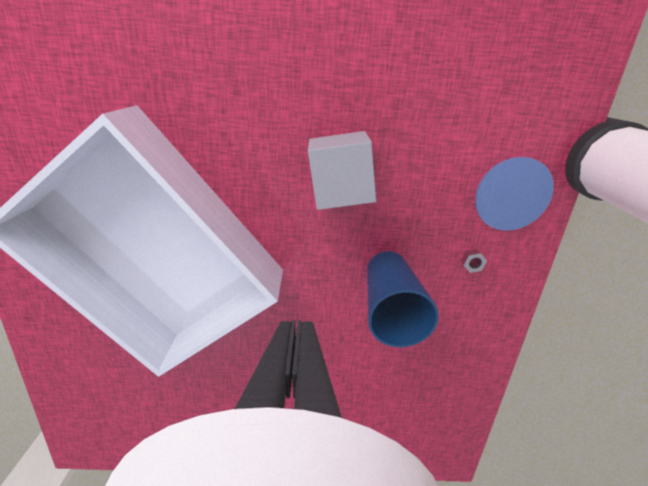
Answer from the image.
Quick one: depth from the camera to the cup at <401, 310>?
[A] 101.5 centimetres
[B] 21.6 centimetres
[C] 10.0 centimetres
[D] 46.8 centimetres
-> D
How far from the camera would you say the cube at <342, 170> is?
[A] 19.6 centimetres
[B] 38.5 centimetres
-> B
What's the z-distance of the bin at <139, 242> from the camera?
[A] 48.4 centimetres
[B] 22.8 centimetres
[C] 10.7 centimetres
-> A
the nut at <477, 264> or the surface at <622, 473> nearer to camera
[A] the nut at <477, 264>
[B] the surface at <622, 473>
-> A
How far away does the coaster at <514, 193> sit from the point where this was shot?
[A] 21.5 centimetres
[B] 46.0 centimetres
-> B
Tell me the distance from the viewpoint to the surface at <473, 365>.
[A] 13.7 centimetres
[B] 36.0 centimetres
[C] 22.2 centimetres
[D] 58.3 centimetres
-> D
